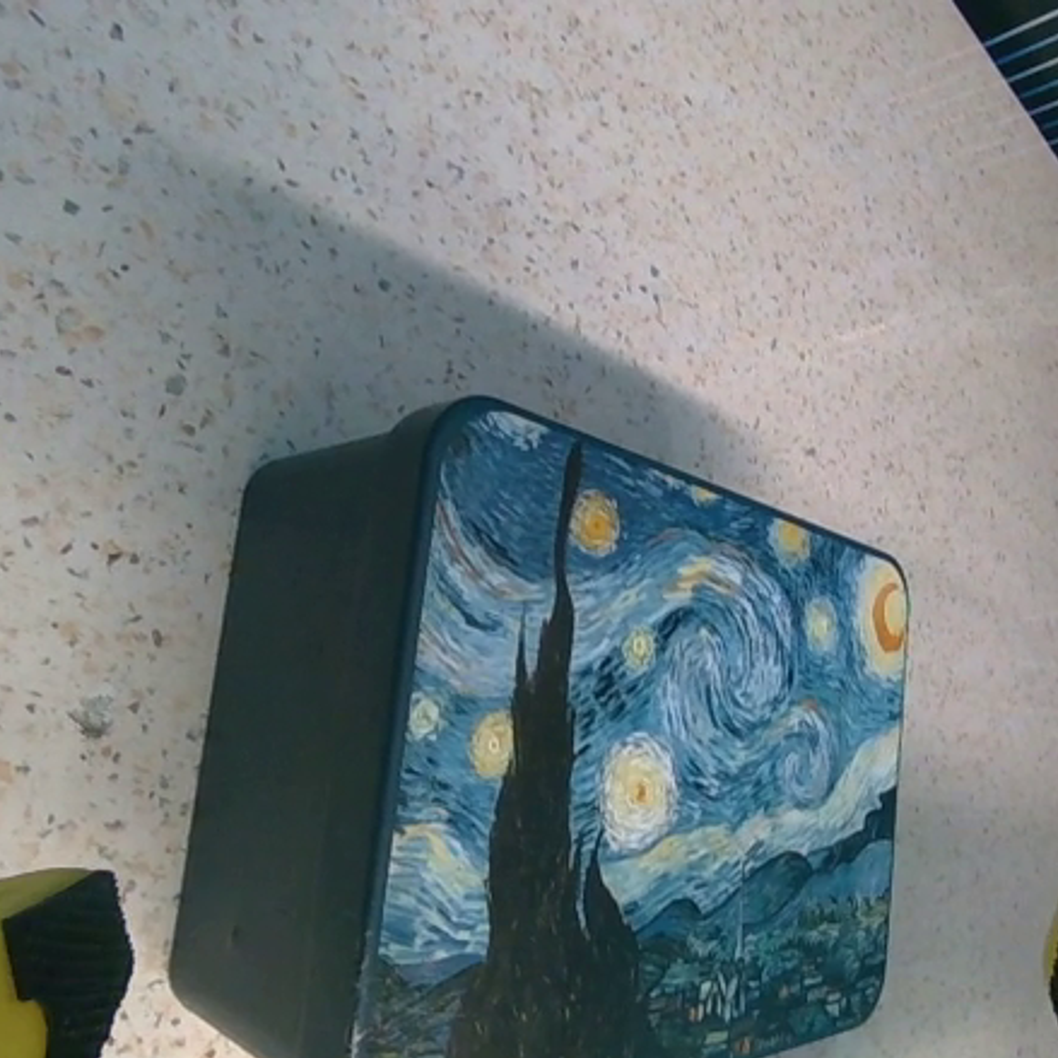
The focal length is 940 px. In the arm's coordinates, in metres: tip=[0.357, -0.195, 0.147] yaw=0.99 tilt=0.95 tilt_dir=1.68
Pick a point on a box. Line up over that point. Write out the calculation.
Box: at (543, 849)
Going straight down, the gripper lands at: (90, 781)
Offset right in the image ≈ 0.053 m
Offset up in the image ≈ -0.010 m
Image right, in the arm's axes = (cos(yaw), sin(yaw)) = (cos(0.99), sin(0.99)) = (0.549, 0.836)
Image up, in the arm's axes = (-sin(yaw), cos(yaw)) = (-0.836, 0.549)
Move = offset right · image right + offset up · image up = 0.053 · (0.549, 0.836) + (-0.010) · (-0.836, 0.549) = (0.037, 0.039) m
Target = tip + move = (0.357, -0.195) + (0.037, 0.039) = (0.394, -0.156) m
Distance to move = √(0.037² + 0.039²) = 0.054 m
Lined up before the move (within 0.02 m)? 0.054 ≥ 0.02, so no
